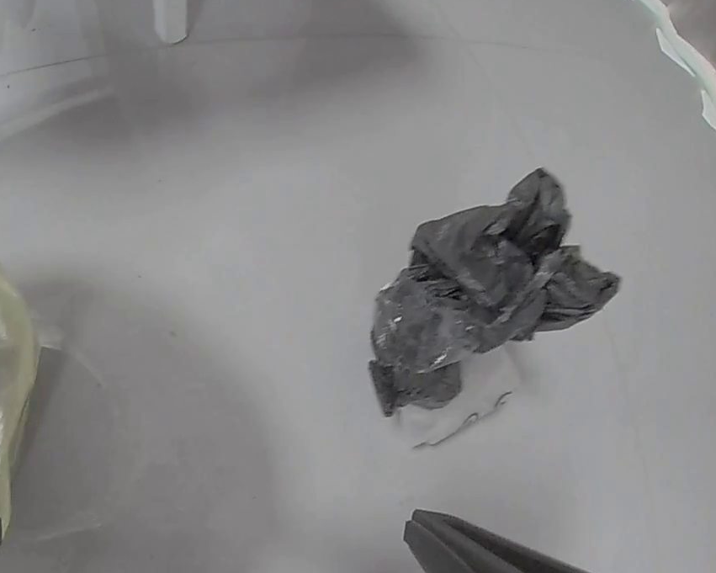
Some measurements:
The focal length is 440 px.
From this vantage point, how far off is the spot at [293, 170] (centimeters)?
Its depth is about 36.7 cm.

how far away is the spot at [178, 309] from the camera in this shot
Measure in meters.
Maybe 0.290 m.

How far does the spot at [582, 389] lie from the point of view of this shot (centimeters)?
Approximately 39.8 cm.

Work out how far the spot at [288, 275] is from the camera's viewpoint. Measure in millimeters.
Around 330 mm.

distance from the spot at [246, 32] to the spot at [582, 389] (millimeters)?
Roughly 472 mm in a straight line.

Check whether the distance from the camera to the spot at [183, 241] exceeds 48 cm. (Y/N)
N

